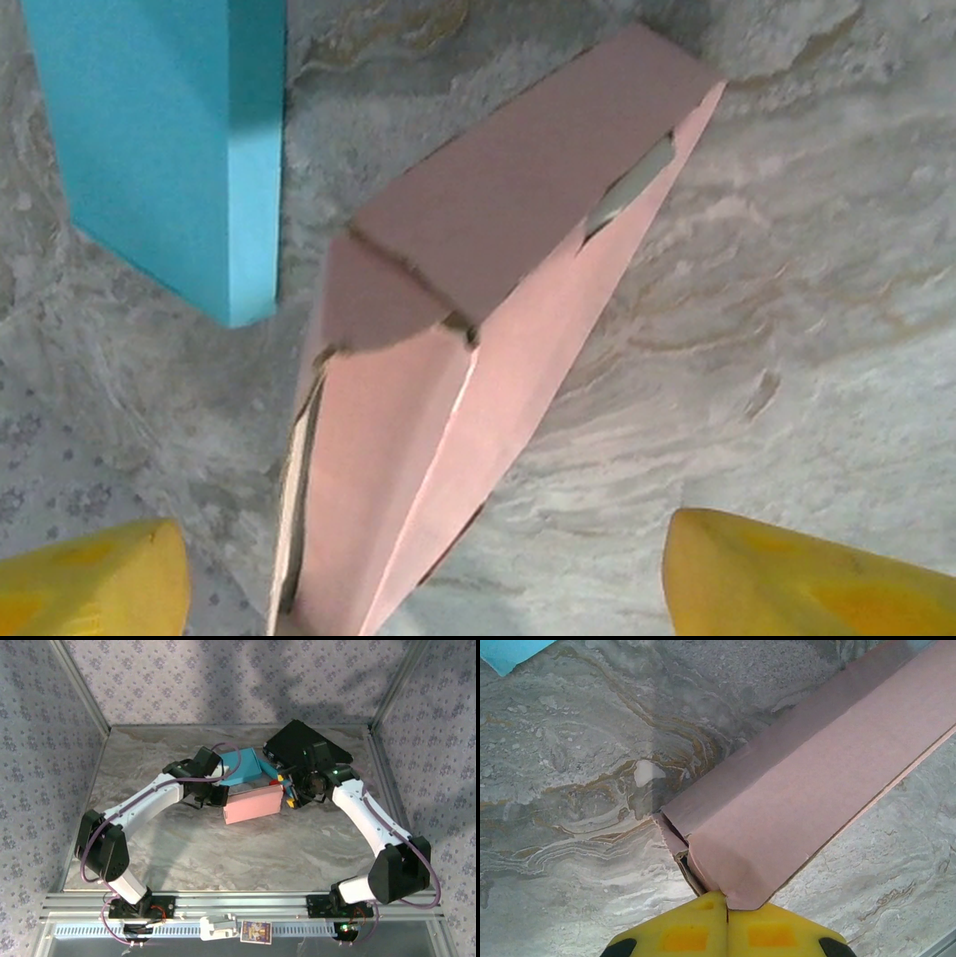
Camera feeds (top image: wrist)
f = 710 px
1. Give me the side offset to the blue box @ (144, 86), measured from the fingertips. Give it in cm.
left: 11.9
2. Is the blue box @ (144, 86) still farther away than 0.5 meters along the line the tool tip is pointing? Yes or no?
No
